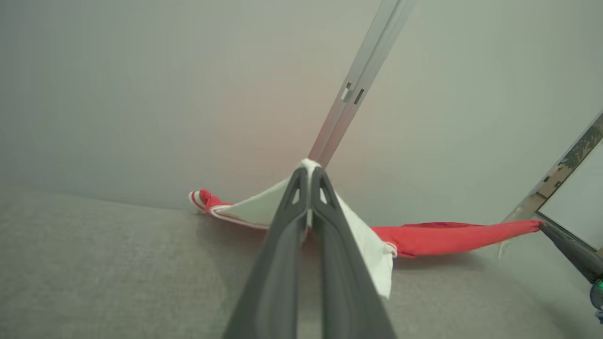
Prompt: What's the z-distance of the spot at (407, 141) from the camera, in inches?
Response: 23.5 in

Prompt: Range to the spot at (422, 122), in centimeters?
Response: 57.8 cm

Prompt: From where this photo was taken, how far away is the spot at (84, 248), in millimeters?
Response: 134 mm

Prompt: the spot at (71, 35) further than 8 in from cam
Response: yes

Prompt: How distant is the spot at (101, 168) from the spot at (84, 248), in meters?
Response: 0.371 m

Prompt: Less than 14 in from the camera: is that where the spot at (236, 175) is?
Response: no

